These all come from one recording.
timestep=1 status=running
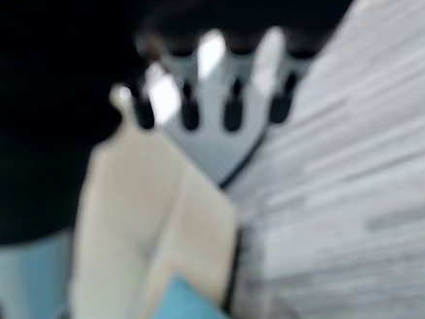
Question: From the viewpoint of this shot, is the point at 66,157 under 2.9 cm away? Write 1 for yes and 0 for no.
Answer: 0

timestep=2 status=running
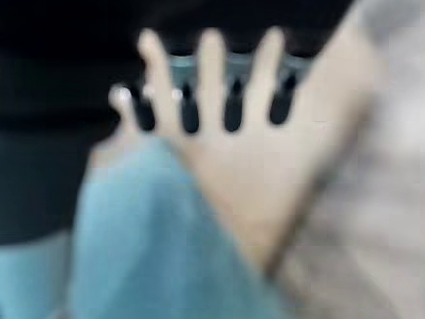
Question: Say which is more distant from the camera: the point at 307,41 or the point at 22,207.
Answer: The point at 307,41.

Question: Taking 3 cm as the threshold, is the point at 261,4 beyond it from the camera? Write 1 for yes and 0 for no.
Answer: 1

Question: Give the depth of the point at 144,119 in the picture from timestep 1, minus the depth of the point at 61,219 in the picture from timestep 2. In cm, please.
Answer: 8.8 cm.

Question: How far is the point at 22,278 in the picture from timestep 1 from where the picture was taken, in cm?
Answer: About 7.4 cm.

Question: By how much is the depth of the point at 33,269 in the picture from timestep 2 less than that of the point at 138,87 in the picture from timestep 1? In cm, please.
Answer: 6.9 cm.

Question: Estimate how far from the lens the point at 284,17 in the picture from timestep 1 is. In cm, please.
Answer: About 8.3 cm.

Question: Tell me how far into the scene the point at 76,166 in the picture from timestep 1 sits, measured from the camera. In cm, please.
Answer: About 7.4 cm.

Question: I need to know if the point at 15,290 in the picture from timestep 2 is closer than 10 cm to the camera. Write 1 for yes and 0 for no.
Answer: 1

